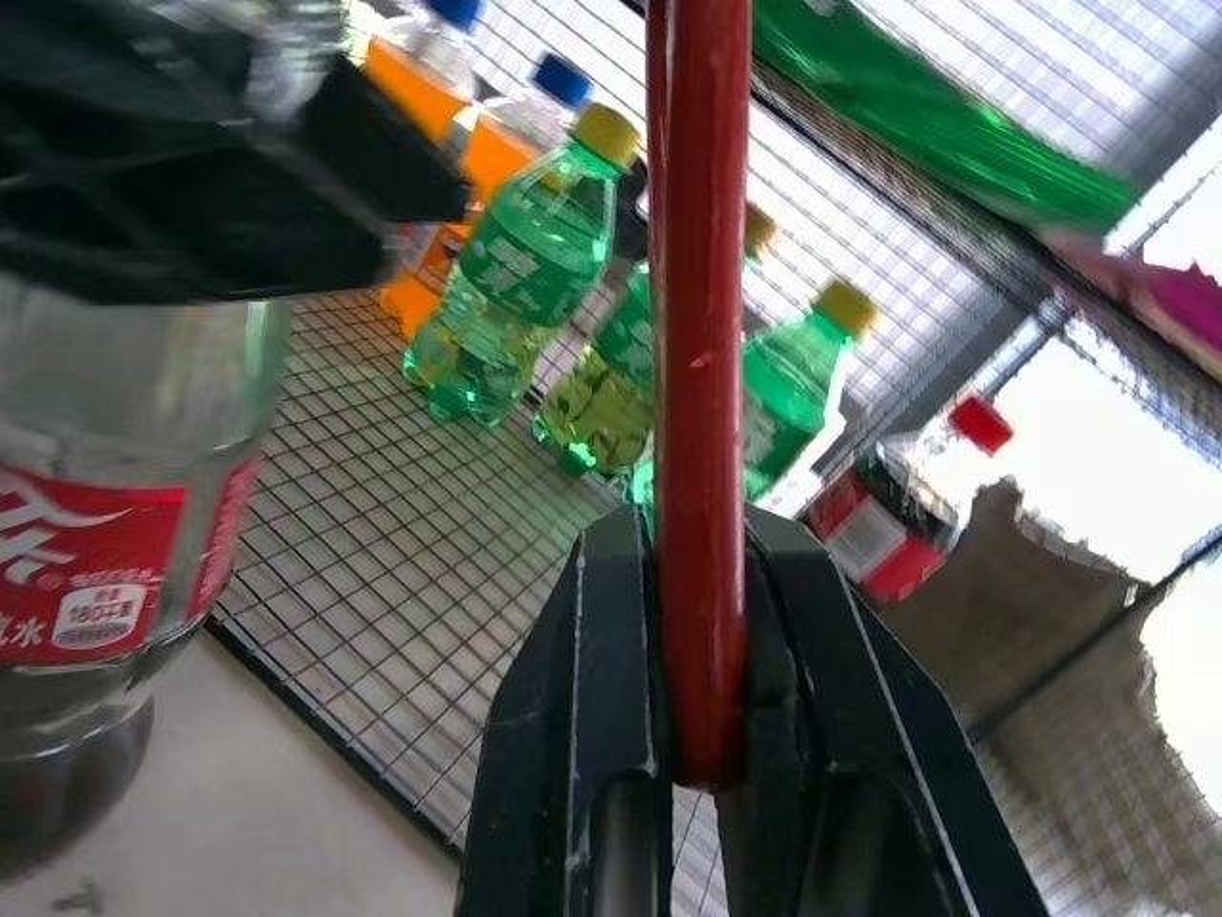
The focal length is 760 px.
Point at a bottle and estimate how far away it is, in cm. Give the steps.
Position in the image: (527, 266)
Edge pixels: (443, 417), (616, 113)
Size in the image = sqrt((616 - 443)**2 + (417 - 113)**2) = 350 px
Actual size ~ 16.0 cm
Distance from the camera = focal length * actual size / size in the image = 760 * 16.0 / 350 = 34.7 cm
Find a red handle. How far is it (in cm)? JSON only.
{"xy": [697, 86], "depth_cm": 6.1}
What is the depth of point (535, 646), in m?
0.07
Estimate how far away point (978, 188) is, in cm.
18.3
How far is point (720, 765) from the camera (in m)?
0.07
